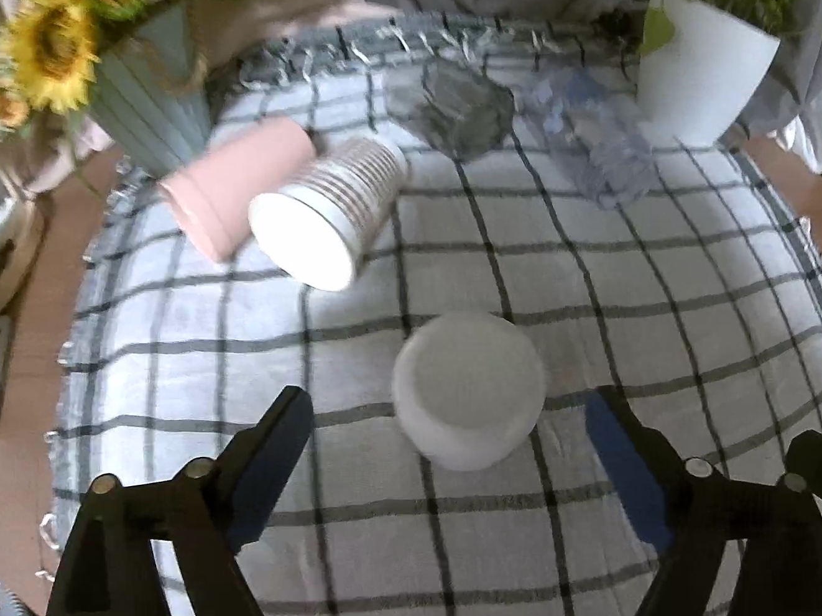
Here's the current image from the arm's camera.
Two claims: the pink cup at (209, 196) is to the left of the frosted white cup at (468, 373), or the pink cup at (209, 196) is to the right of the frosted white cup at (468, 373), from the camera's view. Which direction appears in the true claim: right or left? left
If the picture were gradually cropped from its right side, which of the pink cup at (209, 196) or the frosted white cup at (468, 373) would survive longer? the pink cup
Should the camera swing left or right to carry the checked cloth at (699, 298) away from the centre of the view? left
